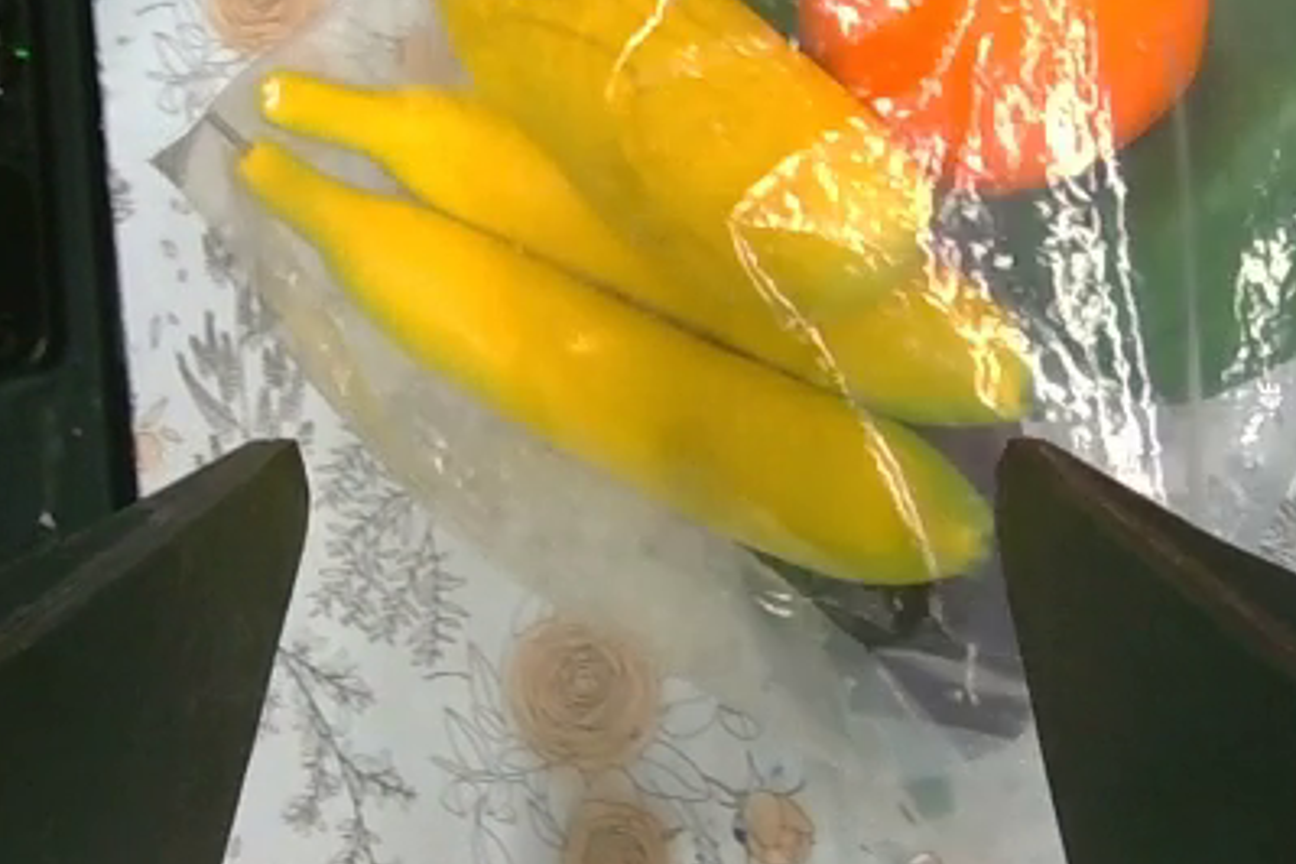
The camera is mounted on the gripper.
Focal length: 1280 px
Hey, how wide's the food at <774, 462>? Reply in plain English. Answer: It measures about 3.3 cm.
Distance between the food at <774, 462> and the bag at <875, 105> please
Reply in plain English. Answer: That's roughly 6.6 cm.
